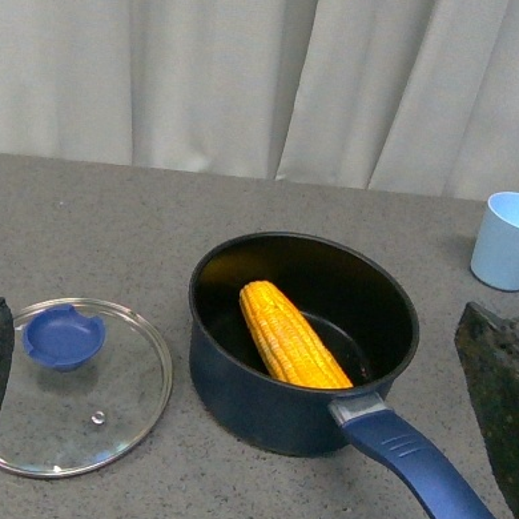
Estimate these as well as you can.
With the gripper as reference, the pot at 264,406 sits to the right.
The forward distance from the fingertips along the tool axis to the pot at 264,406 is 16.3 centimeters.
